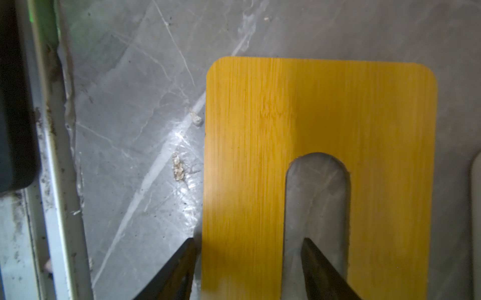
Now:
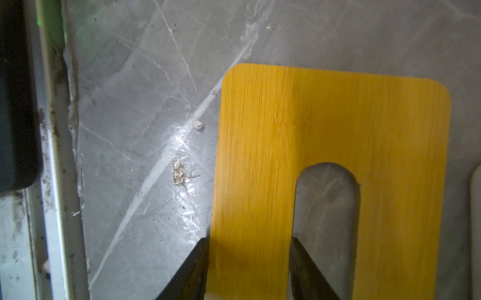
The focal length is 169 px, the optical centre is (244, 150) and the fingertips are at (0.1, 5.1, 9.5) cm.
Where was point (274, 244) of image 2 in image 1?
[266, 237]
